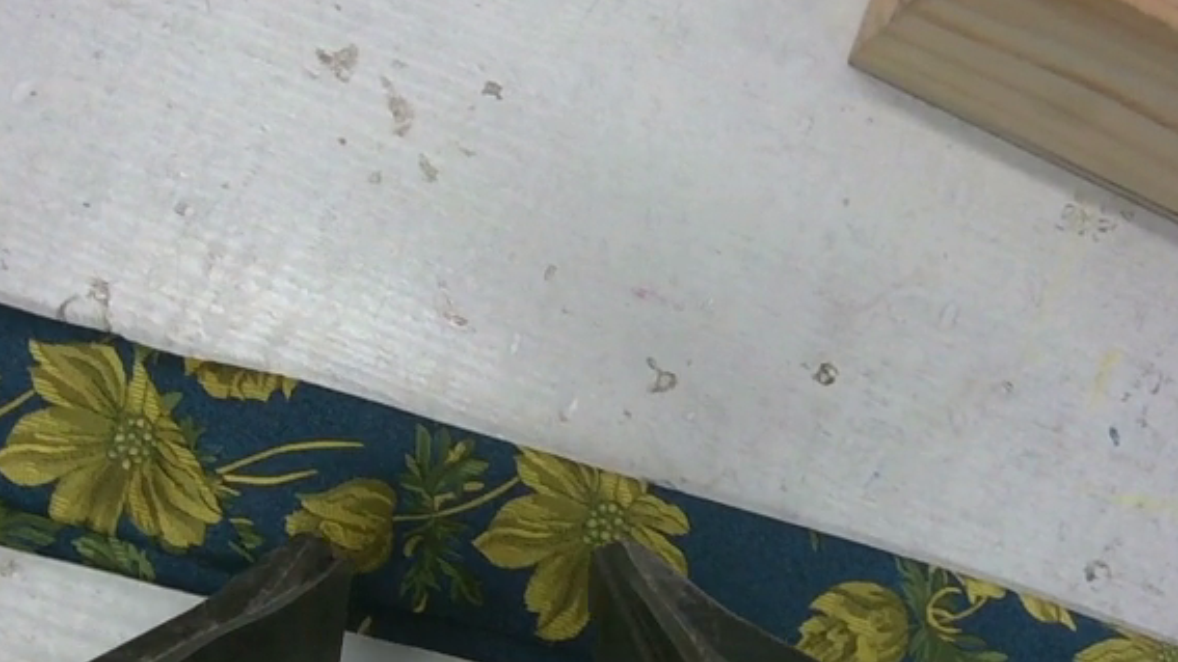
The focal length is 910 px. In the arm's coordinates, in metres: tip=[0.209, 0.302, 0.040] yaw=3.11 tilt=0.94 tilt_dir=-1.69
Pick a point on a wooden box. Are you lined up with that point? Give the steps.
Wooden box: at (1164, 63)
Going straight down, the gripper lands at: (453, 548)
Offset right in the image ≈ 0.130 m
Offset up in the image ≈ 0.090 m
Image right, in the arm's axes = (cos(yaw), sin(yaw)) = (cos(3.11), sin(3.11)) = (-1.000, 0.032)
Image up, in the arm's axes = (-sin(yaw), cos(yaw)) = (-0.032, -1.000)
Move = offset right × image right + offset up × image up = 0.130 × (-1.000, 0.032) + 0.090 × (-0.032, -1.000) = (-0.133, -0.086) m
New position = tip + move = (0.209, 0.302) + (-0.133, -0.086) = (0.076, 0.216) m
Distance to move = √((-0.133)² + (-0.086)²) = 0.158 m
Lined up (within 0.02 m)? 0.158 ≥ 0.02, so no
